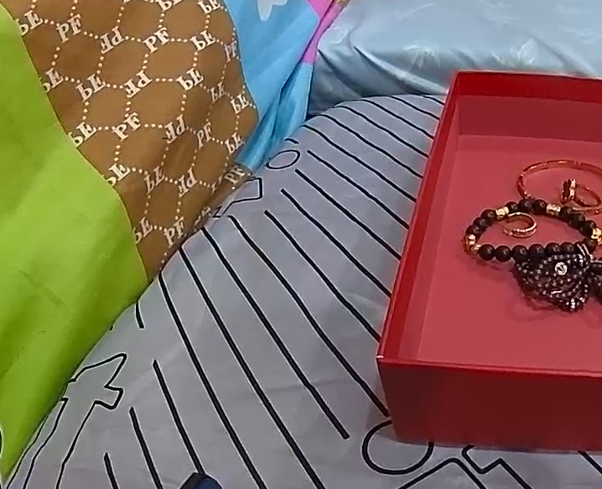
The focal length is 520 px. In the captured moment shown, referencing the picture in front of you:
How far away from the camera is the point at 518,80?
303 mm

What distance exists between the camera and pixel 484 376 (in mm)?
138

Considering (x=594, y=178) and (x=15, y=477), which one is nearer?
(x=15, y=477)

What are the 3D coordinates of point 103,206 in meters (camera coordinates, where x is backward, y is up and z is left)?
(-0.270, 0.023, 0.109)

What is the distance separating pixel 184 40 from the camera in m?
0.314

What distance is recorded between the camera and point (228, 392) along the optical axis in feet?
0.703

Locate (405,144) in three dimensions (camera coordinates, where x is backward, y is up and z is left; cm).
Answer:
(-34.7, 7.0, -6.9)

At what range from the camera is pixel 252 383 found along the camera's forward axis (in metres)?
0.215

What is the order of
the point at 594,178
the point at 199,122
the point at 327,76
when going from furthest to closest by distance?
the point at 327,76, the point at 199,122, the point at 594,178

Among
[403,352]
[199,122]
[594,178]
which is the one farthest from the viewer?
[199,122]

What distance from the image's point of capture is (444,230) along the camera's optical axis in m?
0.263

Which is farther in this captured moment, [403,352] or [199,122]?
[199,122]

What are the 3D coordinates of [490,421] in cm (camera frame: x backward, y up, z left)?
(-15.2, -5.7, -6.0)

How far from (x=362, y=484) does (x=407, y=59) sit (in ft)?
1.139

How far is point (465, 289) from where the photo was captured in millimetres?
228

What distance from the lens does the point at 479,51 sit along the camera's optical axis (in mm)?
380

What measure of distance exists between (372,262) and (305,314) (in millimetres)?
46

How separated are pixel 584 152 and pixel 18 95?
1.132 feet

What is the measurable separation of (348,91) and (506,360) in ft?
1.042

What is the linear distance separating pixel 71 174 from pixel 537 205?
25.7cm

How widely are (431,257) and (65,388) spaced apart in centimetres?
20.0

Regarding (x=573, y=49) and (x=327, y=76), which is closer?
(x=573, y=49)

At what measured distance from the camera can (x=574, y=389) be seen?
13.0cm
